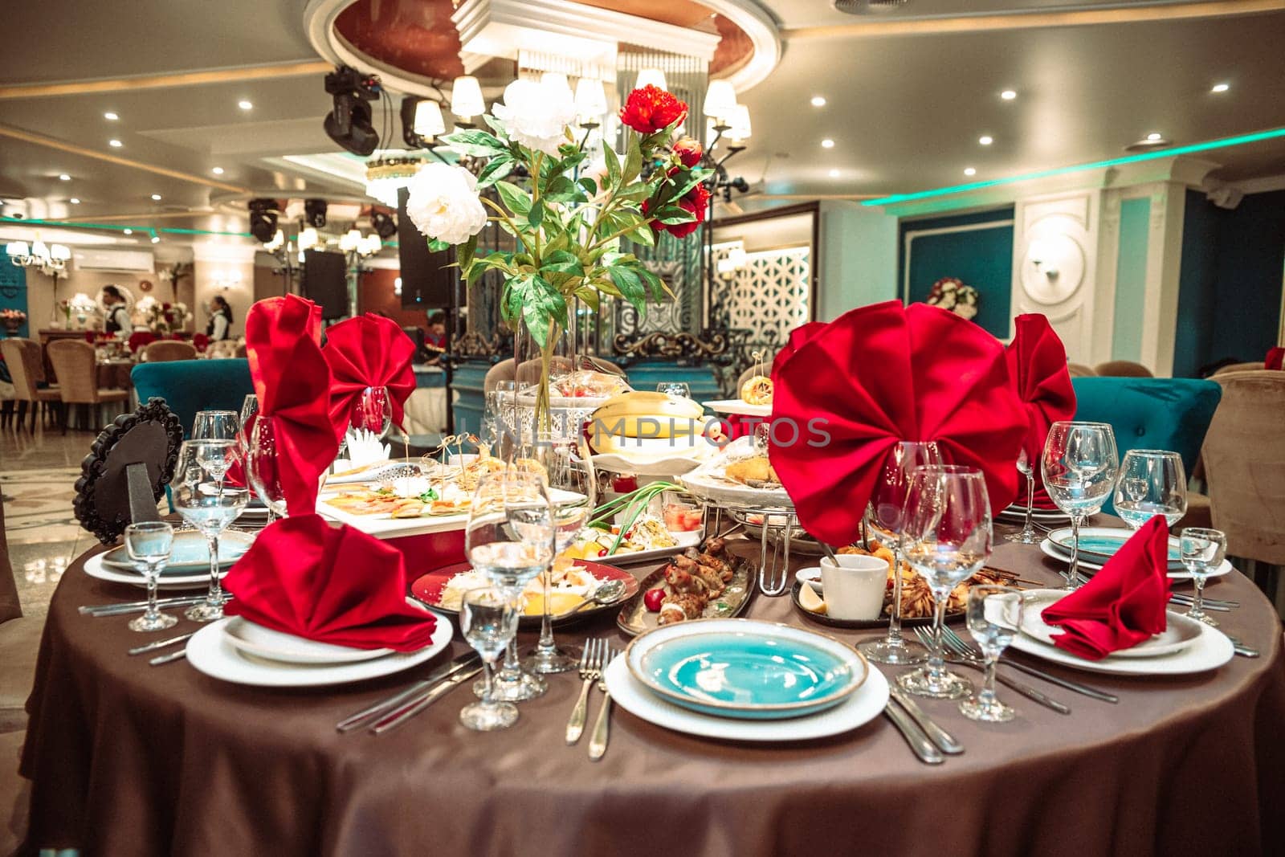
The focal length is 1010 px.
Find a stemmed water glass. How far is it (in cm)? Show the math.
Location: (944, 555)
Opposite edges: (933, 696), (951, 465)
Apparent size = √((951 − 933)² + (696 − 465)²) = 232 px
True size ≈ 23.9 cm
Distance from the camera = focal length × true size / apparent size = 1010 × 23.9 / 232 = 104.0 cm
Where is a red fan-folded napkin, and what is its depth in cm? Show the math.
Location: (890, 406)
Opposite edges: (774, 442), (1008, 373)
Apparent size = √((1008 − 774)² + (442 − 373)²) = 244 px
True size ≈ 29.3 cm
Distance from the camera = focal length × true size / apparent size = 1010 × 29.3 / 244 = 121.3 cm
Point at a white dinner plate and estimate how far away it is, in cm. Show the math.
Location: (747, 728)
Opposite edges: (613, 699), (878, 715)
Apparent size = √((878 − 613)² + (715 − 699)²) = 265 px
True size ≈ 24.6 cm
Distance from the camera = focal length × true size / apparent size = 1010 × 24.6 / 265 = 93.8 cm
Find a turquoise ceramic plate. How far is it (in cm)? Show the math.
Location: (745, 668)
Opposite edges: (627, 658), (864, 676)
Apparent size = √((864 − 627)² + (676 − 658)²) = 238 px
True size ≈ 24.1 cm
Distance from the camera = focal length × true size / apparent size = 1010 × 24.1 / 238 = 102.3 cm
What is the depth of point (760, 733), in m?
0.904
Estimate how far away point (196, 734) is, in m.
0.956
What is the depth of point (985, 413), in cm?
120.1
